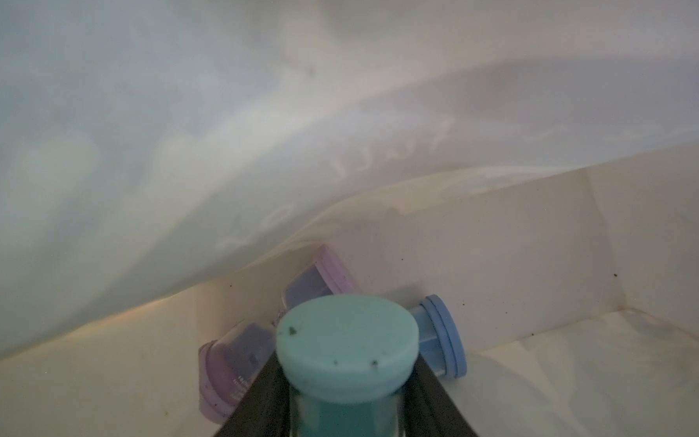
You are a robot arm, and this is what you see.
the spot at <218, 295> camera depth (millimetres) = 185
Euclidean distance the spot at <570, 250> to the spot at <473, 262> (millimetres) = 69
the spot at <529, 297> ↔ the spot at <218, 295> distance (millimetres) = 217
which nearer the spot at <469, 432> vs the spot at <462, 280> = spot at <469, 432>
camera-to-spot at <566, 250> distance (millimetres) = 187
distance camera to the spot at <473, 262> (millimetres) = 187
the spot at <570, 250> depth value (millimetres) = 187
